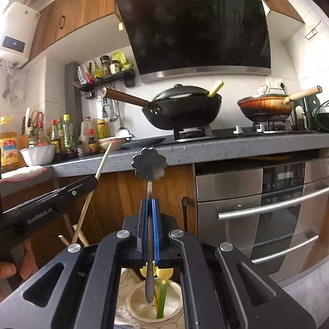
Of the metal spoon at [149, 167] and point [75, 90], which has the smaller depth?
metal spoon at [149, 167]
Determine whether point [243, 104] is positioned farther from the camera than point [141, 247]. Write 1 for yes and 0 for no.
1
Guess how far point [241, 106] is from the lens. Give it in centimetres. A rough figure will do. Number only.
69
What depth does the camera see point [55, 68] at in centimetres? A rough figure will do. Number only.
75
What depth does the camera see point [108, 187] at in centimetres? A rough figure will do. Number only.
44
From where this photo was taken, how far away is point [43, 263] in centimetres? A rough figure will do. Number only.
32
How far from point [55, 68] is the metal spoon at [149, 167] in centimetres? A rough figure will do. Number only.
120
